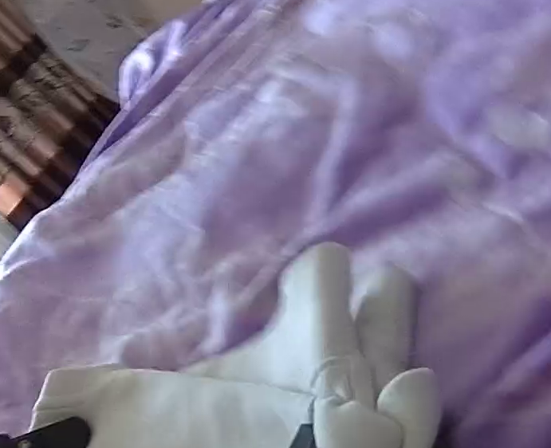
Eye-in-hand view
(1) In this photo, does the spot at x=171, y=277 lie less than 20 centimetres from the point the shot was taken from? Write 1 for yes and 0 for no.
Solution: 0
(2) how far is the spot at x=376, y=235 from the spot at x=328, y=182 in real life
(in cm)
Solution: It's about 6 centimetres.
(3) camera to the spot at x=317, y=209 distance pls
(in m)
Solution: The depth is 0.29 metres.
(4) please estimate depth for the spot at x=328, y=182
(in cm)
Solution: It's about 30 centimetres away.
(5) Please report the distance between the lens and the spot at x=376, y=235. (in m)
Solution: I'd say 0.24 metres.
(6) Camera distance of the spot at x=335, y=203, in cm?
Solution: Approximately 29 centimetres.
